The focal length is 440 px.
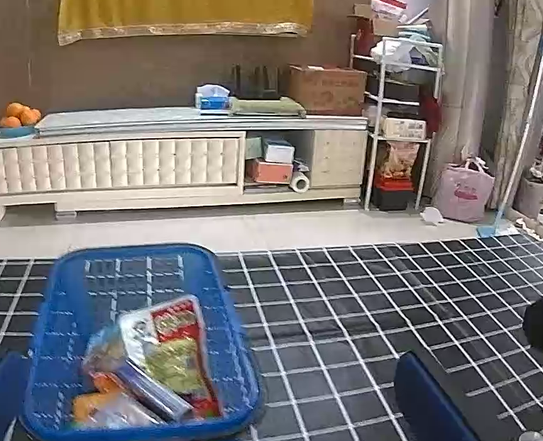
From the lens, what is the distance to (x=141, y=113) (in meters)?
1.840

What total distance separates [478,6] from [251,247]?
1.592 metres

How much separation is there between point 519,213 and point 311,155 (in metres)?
1.202

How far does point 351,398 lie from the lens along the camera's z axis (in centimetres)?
45.5

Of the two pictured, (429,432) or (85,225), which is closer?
(429,432)

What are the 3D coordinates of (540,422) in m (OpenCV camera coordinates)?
(0.335, 0.238, 0.410)

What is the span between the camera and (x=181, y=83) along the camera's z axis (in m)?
1.968

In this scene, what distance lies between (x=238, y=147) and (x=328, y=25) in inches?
32.38

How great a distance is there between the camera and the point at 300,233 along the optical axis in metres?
1.798

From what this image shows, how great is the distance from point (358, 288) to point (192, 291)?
291 millimetres

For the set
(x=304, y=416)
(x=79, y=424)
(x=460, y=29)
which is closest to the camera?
(x=79, y=424)

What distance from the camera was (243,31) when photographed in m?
1.879

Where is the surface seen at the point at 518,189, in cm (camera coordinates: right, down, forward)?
(141.4, -17.0, 218.8)

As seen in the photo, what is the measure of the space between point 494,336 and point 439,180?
5.341ft

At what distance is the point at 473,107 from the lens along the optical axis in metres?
1.975

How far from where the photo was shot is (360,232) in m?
1.845

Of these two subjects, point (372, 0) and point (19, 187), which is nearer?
point (19, 187)

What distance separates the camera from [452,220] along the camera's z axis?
6.672 feet

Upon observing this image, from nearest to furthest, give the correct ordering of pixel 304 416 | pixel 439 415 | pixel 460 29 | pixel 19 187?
1. pixel 439 415
2. pixel 304 416
3. pixel 19 187
4. pixel 460 29

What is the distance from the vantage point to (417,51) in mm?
1810

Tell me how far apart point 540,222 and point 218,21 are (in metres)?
1.969

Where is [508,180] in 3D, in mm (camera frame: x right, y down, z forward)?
(1246, -203, 2028)

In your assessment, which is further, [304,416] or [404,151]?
[404,151]
